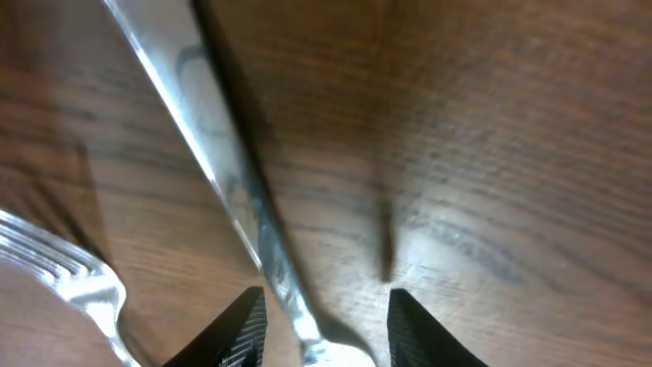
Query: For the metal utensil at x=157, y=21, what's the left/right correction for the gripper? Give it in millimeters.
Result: left: 37 millimeters
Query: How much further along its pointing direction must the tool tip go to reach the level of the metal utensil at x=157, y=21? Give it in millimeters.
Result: 9 millimeters
